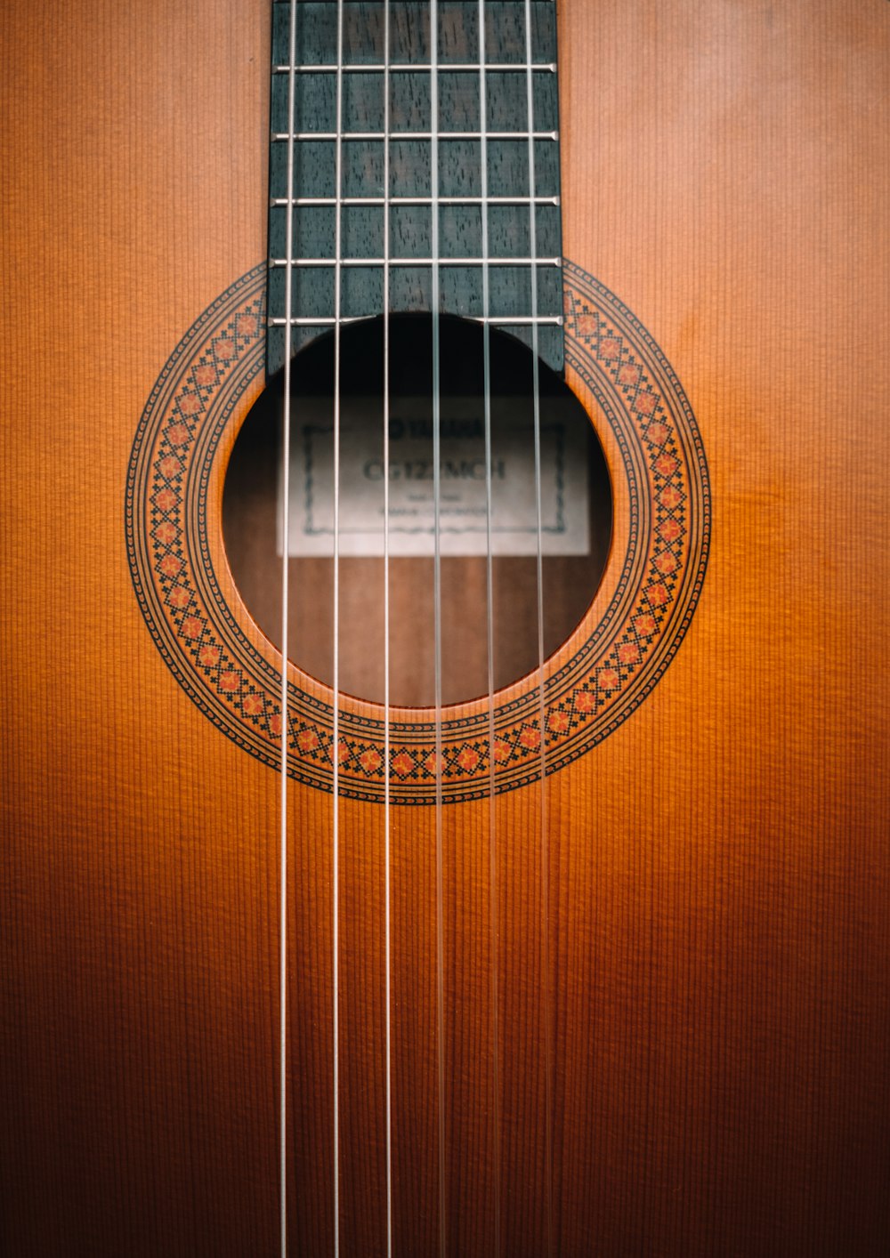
Figure out the length of the fret at column 471, row 319. Use a full sentence.

The object referred to as the fret at column 471, row 319 is roughly 6.0 centimetres long.

width of the sound hole at column 416, row 512? Use a full sentence.

The true width of the sound hole at column 416, row 512 is 9.8 centimetres.

Kindly provide the distance between the fret at column 471, row 319 and the sound hole at column 416, row 512. Use a full sentence.

The straight-line distance between the fret at column 471, row 319 and the sound hole at column 416, row 512 is 6.8 centimetres.

As seen in the photo, which lies farther from the camera: the sound hole at column 416, row 512 or the fret at column 471, row 319? Use a full sentence.

Comparing the sound hole at column 416, row 512 with the fret at column 471, row 319, the object at greater depth is the sound hole.

